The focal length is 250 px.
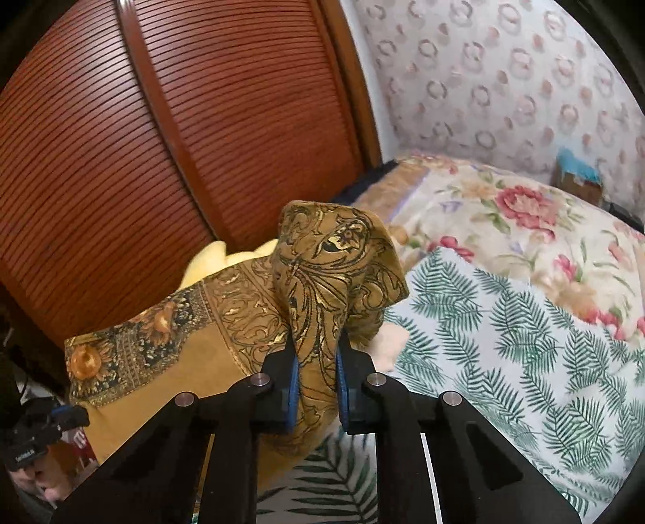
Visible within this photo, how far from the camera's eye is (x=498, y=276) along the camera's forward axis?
47.1cm

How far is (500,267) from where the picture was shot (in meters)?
0.49

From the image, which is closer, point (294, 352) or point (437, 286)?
point (294, 352)

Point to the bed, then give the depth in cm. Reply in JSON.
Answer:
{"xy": [504, 323], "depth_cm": 37.7}

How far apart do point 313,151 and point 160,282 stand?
2.215 ft

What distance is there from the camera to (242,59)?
1.710 feet

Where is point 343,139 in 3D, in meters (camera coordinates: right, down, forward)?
(0.112, -0.511, 0.907)

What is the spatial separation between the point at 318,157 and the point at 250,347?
85.3 centimetres

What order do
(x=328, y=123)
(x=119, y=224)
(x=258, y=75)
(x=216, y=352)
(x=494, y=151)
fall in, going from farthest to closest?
(x=494, y=151) → (x=328, y=123) → (x=258, y=75) → (x=119, y=224) → (x=216, y=352)

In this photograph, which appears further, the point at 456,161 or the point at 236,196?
the point at 456,161

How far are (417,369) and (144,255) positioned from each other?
27.70 inches

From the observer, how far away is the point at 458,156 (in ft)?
4.71

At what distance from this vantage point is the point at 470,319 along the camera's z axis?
42.1 cm

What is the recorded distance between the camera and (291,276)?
0.11 metres

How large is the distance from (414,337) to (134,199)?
2.378 ft

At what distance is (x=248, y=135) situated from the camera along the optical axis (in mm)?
644

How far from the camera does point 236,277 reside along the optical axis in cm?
18.4

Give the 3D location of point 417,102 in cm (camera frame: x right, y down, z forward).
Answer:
(72.4, -116.3, 136.8)
